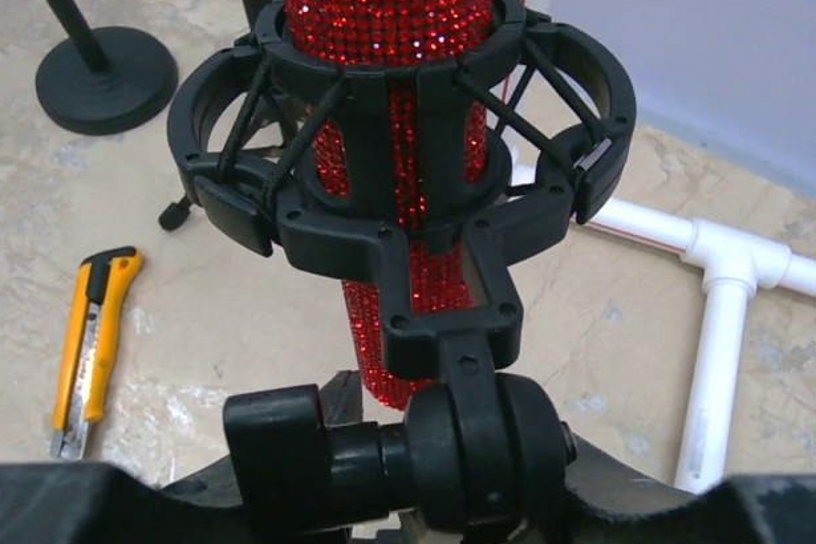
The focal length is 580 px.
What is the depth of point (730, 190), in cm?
46.4
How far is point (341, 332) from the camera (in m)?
0.393
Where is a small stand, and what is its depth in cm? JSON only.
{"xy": [105, 81], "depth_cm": 46.0}
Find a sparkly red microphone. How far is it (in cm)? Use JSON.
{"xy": [390, 12], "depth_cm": 10.5}
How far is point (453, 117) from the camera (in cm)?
11.8
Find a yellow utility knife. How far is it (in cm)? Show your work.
Position in the image: (105, 273)
Edge pixels: (65, 344), (115, 357)
Size in pixels = √((115 - 65)² + (357 - 344)²) = 52 px
Actual size ≈ 3.2 cm
Distance = focal length · actual size / size in pixels = 580 · 3.2 / 52 = 35.7 cm
